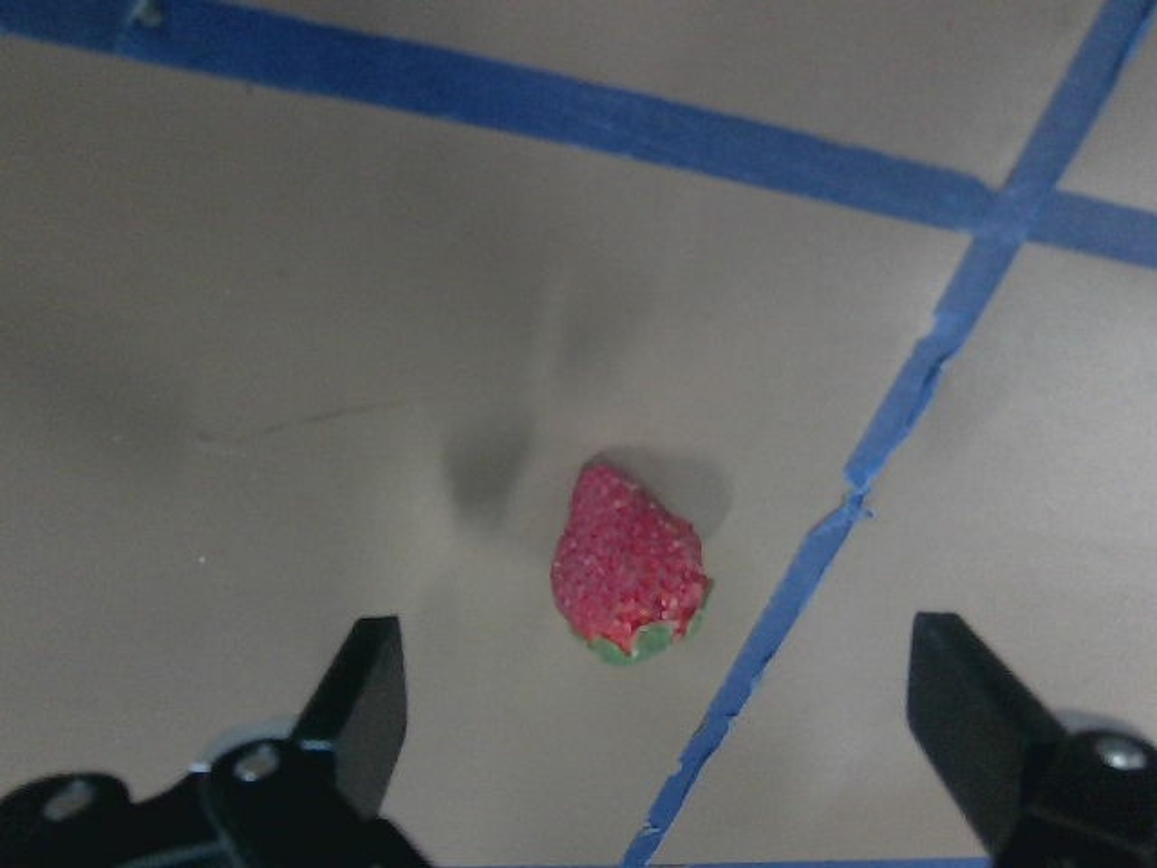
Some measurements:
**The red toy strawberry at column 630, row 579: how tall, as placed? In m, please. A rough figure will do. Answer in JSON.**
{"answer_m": 0.03}

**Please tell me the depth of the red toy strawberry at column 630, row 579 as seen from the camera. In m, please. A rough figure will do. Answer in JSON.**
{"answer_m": 0.15}

